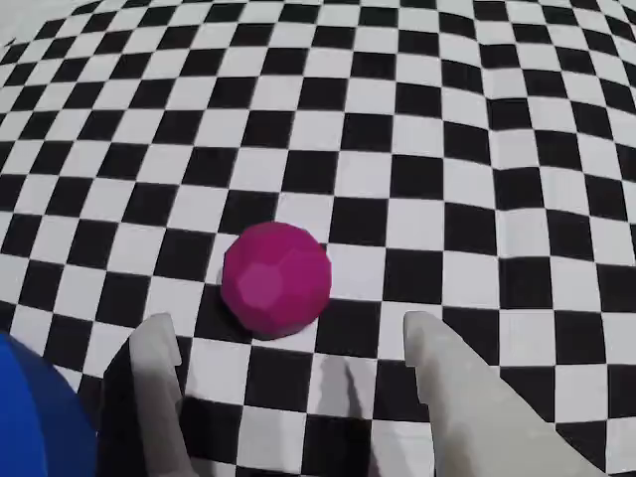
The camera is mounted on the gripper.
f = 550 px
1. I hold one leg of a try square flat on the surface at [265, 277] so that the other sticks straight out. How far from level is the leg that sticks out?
Approx. 65 degrees.
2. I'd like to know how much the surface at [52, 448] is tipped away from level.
Approx. 89 degrees.
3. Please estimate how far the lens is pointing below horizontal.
Approx. 60 degrees.
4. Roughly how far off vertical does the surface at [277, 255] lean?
Approx. 86 degrees.
